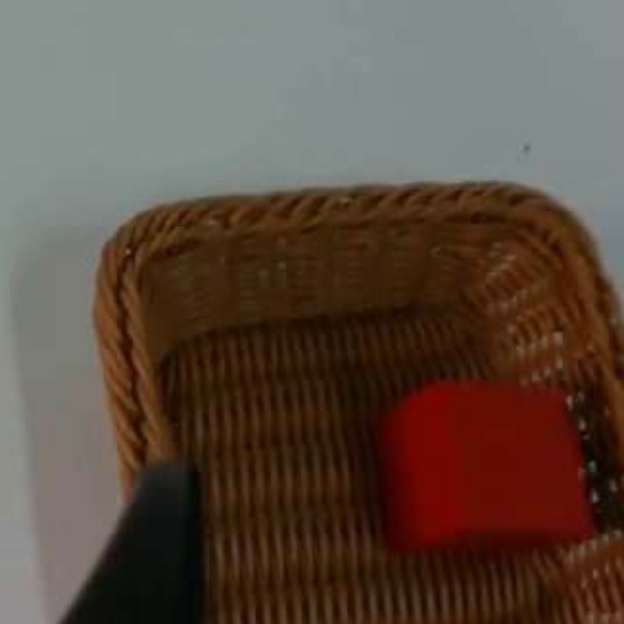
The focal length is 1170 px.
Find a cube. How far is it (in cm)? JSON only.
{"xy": [484, 465], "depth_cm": 39.9}
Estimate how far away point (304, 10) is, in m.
0.56
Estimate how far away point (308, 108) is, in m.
0.54
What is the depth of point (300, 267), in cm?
45.4
